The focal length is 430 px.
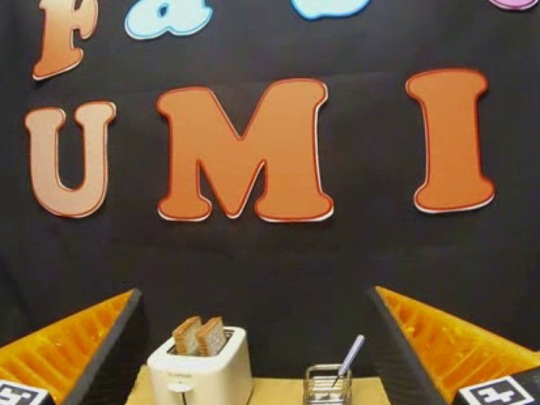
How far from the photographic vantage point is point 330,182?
0.727m

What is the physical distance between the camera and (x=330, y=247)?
733 mm

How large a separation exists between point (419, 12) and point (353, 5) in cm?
12.6

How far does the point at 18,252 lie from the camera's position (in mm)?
904

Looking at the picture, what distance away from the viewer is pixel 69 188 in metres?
0.860

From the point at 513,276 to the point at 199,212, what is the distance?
585 millimetres

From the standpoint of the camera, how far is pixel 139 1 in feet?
2.699

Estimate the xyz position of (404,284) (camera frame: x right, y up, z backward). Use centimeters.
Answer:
(23.0, -17.0, -71.0)

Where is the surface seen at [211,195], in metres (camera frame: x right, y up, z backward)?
(-0.106, 0.013, -0.776)

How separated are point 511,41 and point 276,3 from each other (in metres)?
0.468

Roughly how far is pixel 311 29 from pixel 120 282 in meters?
0.685

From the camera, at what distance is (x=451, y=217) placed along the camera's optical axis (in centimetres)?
68.9

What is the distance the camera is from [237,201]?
758mm

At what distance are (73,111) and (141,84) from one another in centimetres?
18.4

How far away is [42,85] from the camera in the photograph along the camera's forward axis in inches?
35.16

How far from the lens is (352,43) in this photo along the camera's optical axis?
0.711m

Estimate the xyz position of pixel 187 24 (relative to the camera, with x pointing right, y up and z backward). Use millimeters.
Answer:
(-170, 412, -790)

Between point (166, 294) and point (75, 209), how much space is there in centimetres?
28.7
